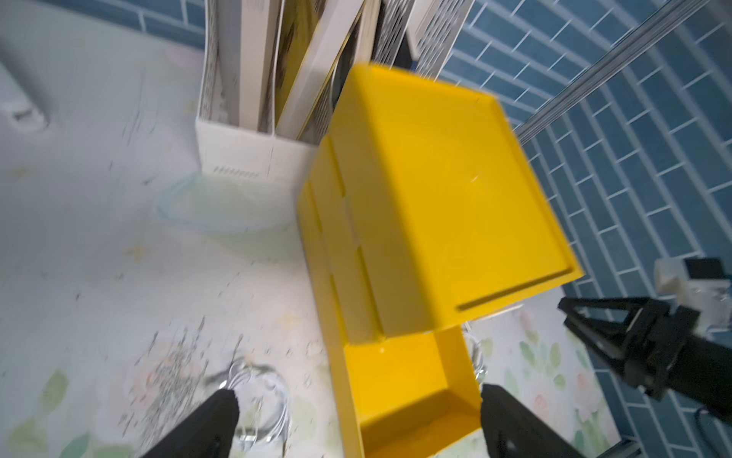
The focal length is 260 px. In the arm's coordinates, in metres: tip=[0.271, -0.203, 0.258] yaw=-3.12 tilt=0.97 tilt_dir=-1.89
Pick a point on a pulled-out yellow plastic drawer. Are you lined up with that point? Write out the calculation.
Pulled-out yellow plastic drawer: at (405, 387)
Where the gripper would land if lowered straight down: (264, 376)
Gap right in the picture ≈ 0.195 m
Gap up in the picture ≈ -0.015 m
Picture right, in the arm's axes = (cos(yaw), sin(yaw)) = (cos(-3.12), sin(-3.12)) = (-1.000, -0.022)
Picture up, in the arm's axes = (-sin(yaw), cos(yaw)) = (0.022, -1.000)
Move = gap right * picture right + gap up * picture up = 0.195 * (-1.000, -0.022) + (-0.015) * (0.022, -1.000) = (-0.195, 0.011) m
Goal = tip + move = (0.271, -0.203) + (-0.195, 0.011) = (0.076, -0.192) m
Length of the move = sqrt((-0.195)^2 + 0.011^2) = 0.195 m
Lined up (within 0.02 m)? 0.195 >= 0.02, so no
